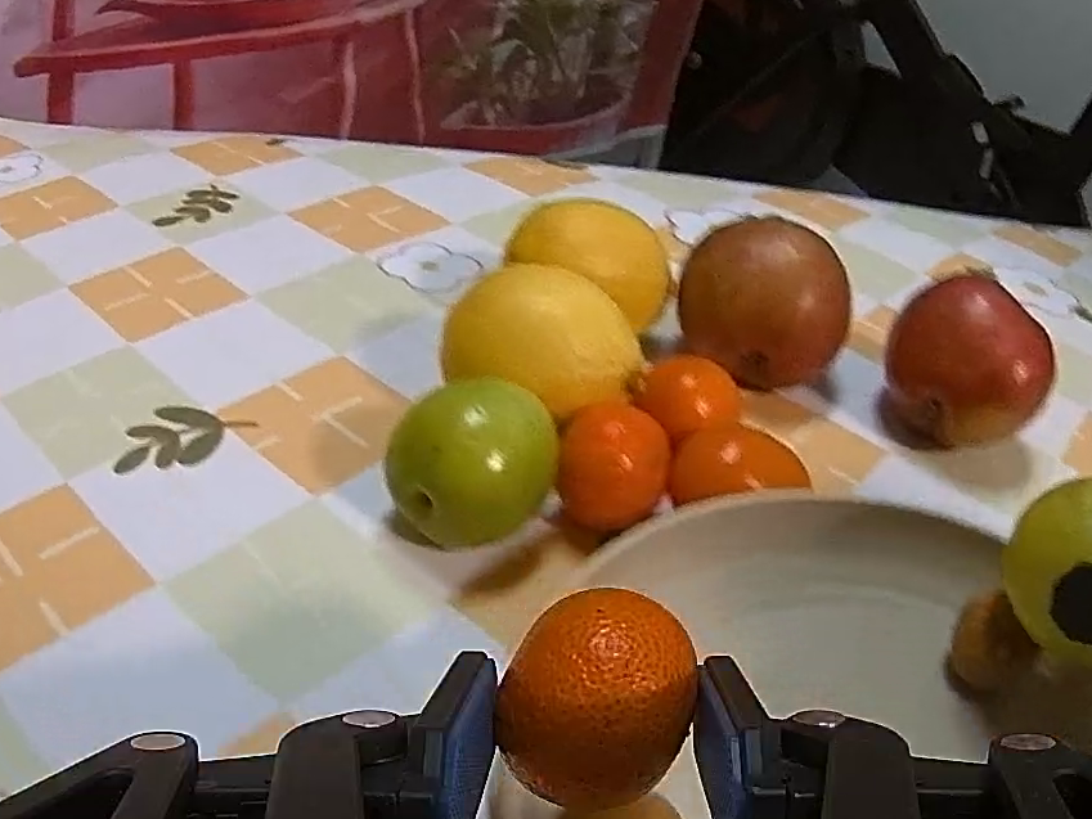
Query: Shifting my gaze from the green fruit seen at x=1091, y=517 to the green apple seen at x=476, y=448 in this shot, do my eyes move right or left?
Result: left
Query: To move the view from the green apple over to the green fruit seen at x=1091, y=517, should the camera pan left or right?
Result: right
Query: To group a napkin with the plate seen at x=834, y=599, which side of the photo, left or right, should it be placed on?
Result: right
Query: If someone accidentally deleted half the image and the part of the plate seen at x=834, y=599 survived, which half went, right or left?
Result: left
